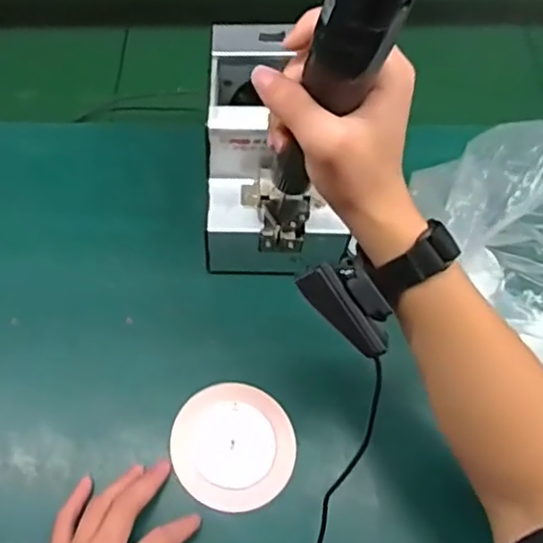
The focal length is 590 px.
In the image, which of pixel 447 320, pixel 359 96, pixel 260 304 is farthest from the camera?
pixel 260 304

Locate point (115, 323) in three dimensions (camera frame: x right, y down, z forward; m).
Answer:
(-0.150, 0.050, 0.546)

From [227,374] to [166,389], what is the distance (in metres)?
0.056

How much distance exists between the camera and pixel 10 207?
578 mm

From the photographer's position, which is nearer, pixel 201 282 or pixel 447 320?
pixel 447 320

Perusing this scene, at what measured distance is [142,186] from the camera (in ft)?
1.993

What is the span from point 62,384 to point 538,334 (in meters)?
0.390

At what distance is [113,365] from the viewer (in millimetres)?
523

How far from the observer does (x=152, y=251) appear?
58.1 cm

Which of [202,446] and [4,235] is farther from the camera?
[4,235]

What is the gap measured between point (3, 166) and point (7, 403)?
0.251 metres

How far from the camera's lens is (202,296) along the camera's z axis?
55.6 cm

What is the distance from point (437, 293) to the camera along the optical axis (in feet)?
1.299

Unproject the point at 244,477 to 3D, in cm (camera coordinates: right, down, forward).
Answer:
(-2.5, 16.8, 48.4)

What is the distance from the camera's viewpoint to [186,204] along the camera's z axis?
598 millimetres

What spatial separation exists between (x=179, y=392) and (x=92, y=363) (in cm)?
8.5

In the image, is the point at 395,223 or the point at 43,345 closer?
the point at 395,223

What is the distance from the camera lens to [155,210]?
59.8 centimetres

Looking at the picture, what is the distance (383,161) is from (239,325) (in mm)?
238

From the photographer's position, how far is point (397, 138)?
14.01 inches

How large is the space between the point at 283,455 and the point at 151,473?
0.109 meters

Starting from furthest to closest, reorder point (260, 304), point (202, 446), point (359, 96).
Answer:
point (260, 304) → point (202, 446) → point (359, 96)

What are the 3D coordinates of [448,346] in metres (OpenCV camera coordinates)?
(0.111, 0.048, 0.400)
